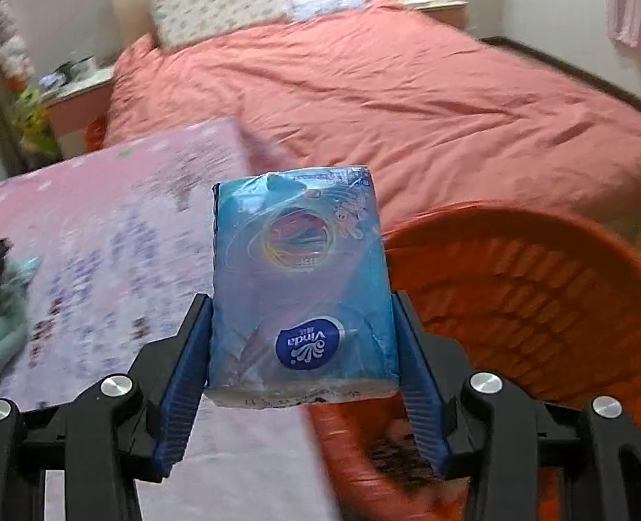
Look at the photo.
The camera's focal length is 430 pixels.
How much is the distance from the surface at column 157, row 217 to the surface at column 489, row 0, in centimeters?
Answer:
Around 307.9 centimeters, point to point.
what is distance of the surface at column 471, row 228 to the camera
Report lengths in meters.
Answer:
It's about 0.351 meters away.
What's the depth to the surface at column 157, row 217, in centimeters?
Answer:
About 37.1 centimeters from the camera.
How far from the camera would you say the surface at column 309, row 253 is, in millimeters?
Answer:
Looks like 117 millimeters.
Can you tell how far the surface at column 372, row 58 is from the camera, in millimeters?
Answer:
I'd estimate 1388 millimeters.
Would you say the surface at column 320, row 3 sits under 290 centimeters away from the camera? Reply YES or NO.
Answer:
YES.
